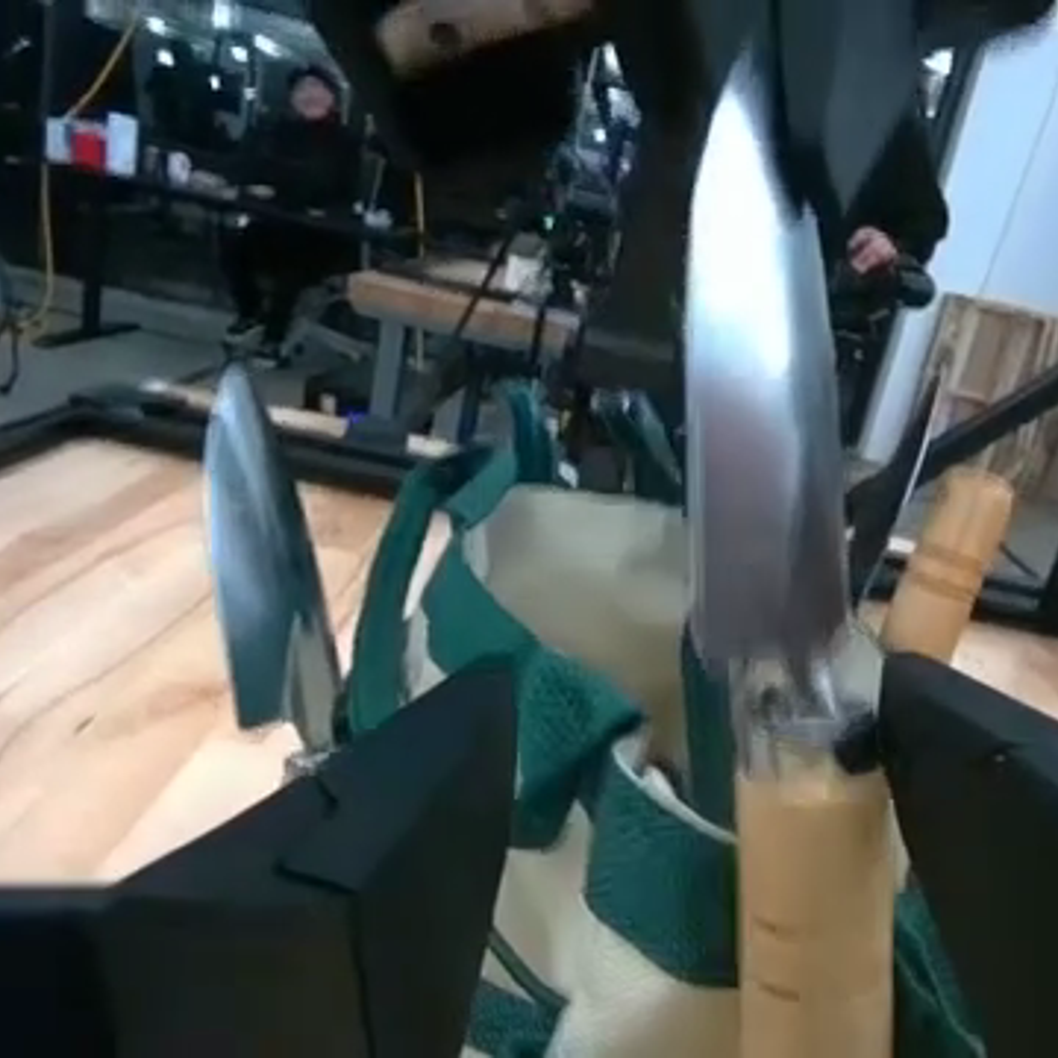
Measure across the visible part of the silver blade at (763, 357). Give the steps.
Actual size ≈ 1.6 cm
Edges: (686, 360), (830, 355)
Size in pixels = √((830 - 686)² + (360 - 355)²) = 144 px
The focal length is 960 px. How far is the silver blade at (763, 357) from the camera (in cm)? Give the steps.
Distance = focal length · actual size / size in pixels = 960 · 1.6 / 144 = 10.7 cm
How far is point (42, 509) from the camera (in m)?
0.562
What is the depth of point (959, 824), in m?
0.086
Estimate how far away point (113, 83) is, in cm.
389.9
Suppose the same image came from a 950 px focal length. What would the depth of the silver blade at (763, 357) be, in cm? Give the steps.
Distance = focal length · actual size / size in pixels = 950 · 1.6 / 144 = 10.6 cm
